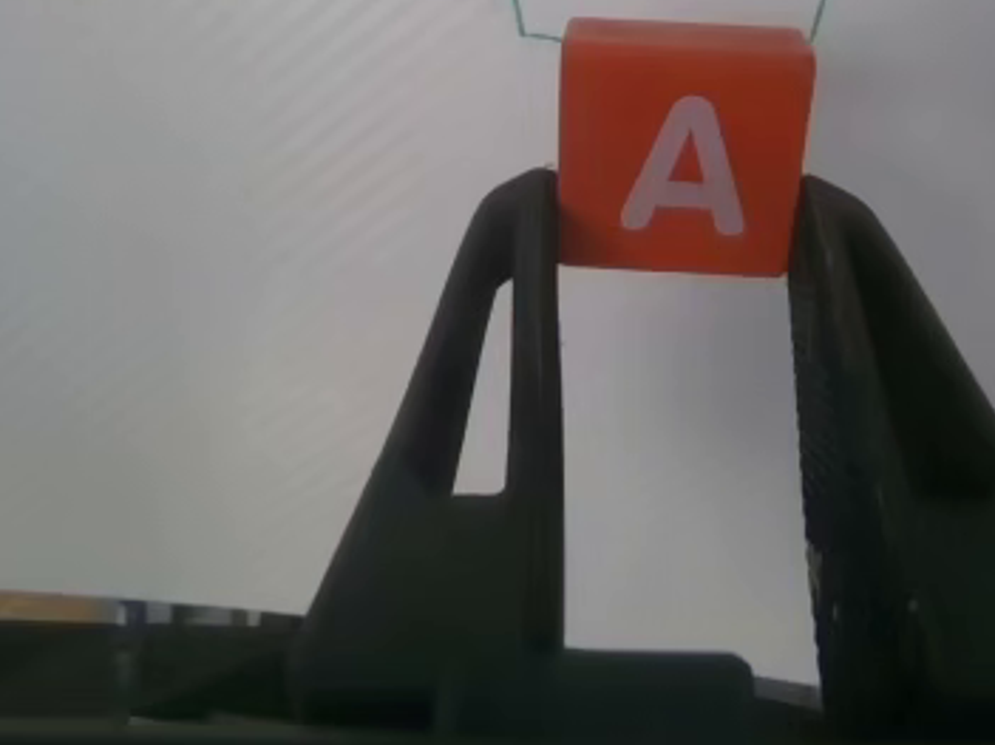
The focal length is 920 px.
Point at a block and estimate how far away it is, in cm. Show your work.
Position in the image: (684, 94)
Edges: (677, 271), (690, 22)
Apparent size = sqrt((690 - 677)**2 + (271 - 22)**2) = 249 px
True size ~ 3.2 cm
Depth = focal length * true size / apparent size = 920 * 3.2 / 249 = 11.8 cm
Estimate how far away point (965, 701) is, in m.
0.063
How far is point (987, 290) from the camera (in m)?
0.193
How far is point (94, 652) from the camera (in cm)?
26.7
